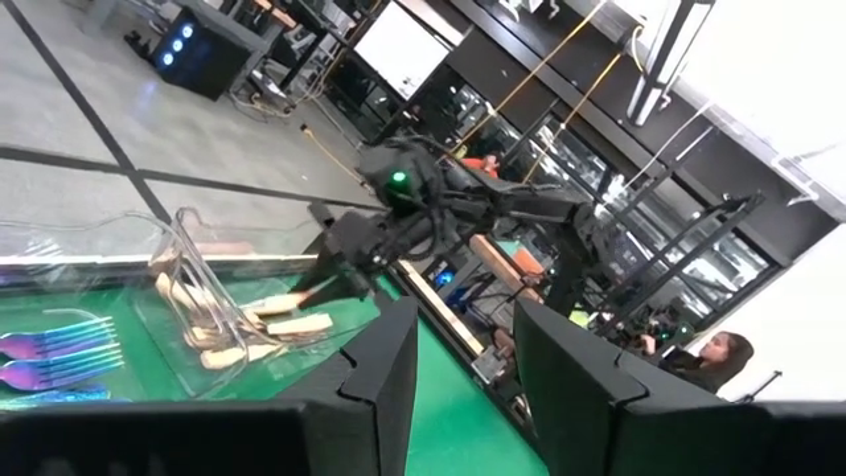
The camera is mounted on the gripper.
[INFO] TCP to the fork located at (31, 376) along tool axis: 14 cm
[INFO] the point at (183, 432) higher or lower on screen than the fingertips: Lower
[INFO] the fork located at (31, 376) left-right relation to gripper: Left
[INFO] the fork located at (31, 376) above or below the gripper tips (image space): Below
